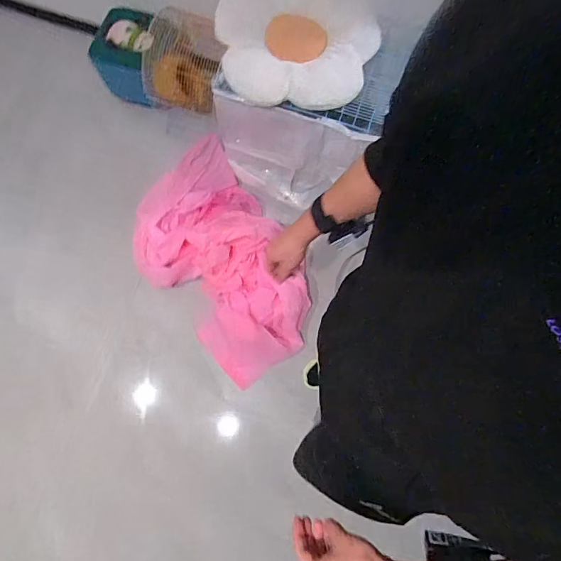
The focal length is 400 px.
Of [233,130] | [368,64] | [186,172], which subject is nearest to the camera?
[368,64]

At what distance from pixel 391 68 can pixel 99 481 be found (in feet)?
5.36

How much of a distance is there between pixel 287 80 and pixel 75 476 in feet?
4.90

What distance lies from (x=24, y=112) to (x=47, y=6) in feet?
1.41

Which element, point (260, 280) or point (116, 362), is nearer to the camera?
point (260, 280)

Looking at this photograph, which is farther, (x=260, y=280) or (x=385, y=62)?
(x=260, y=280)

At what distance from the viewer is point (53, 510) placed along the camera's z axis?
1380 mm

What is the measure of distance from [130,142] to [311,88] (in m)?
0.98

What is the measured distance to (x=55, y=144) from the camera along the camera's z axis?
1.66m

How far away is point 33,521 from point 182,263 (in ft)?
3.49

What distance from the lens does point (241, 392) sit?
4.247ft

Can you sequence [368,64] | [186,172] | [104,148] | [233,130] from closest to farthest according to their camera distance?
[368,64] → [233,130] → [186,172] → [104,148]

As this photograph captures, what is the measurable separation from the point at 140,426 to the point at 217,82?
3.777 feet

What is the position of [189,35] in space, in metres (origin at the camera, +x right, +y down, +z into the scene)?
(-0.316, -0.853, 1.387)

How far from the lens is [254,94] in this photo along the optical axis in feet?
3.66

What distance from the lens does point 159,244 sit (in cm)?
129.8

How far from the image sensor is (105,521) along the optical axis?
1.33 m

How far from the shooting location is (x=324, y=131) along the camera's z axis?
43.86 inches

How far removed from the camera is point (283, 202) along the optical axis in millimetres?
1468

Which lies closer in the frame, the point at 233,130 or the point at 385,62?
the point at 385,62

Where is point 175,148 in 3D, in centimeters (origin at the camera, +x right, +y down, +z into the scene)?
(-48.2, -60.6, 182.9)

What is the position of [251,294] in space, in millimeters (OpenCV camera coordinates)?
(-100, 47, 1345)

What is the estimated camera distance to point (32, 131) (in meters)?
1.62
